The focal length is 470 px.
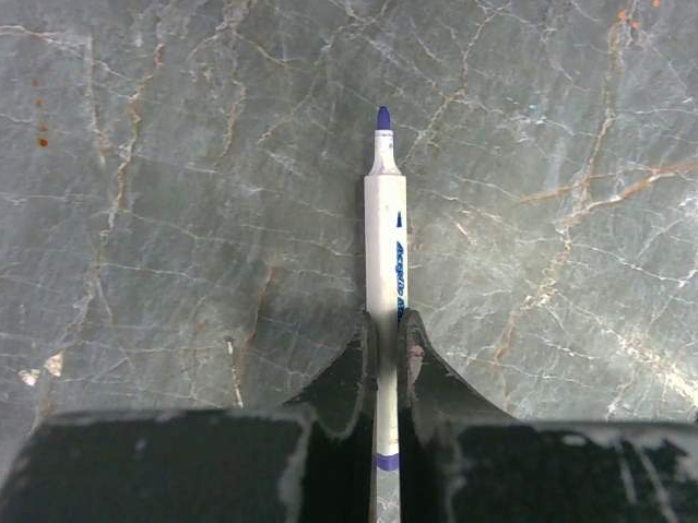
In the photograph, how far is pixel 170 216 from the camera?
0.481ft

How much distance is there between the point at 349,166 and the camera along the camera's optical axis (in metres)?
0.15

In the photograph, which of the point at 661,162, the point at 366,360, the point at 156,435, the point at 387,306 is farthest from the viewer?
the point at 661,162

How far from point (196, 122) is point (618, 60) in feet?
0.48

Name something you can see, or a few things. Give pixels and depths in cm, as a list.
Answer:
- blue-tipped white pen (386, 239): 13.9 cm

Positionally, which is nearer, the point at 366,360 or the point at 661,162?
the point at 366,360

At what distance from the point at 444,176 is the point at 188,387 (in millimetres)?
106

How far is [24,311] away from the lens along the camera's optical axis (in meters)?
0.14

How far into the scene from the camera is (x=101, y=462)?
1.32 inches

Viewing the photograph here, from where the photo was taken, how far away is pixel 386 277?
0.14 meters

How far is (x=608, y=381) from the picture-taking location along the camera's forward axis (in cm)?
17.0

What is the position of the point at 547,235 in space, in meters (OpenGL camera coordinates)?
(0.071, 0.009, -0.162)

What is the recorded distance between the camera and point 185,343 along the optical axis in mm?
151

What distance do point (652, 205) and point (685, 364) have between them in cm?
6.6

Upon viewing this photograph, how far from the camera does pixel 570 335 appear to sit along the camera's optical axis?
16.7 centimetres

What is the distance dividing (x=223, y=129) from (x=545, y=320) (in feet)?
0.41

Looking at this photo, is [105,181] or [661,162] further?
[661,162]

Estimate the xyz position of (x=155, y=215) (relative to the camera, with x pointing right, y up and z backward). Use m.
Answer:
(-0.057, 0.014, -0.146)
